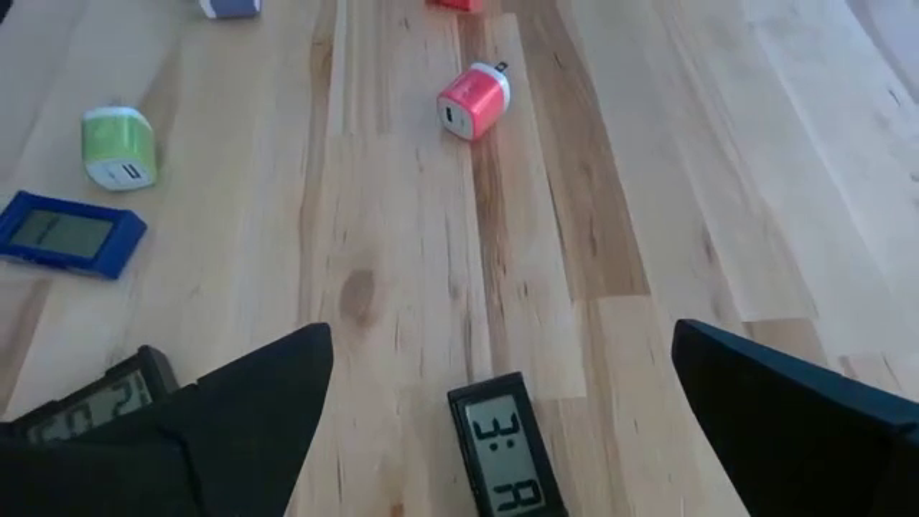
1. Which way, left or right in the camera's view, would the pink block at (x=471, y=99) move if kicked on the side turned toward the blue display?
right
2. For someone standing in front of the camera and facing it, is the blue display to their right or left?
right
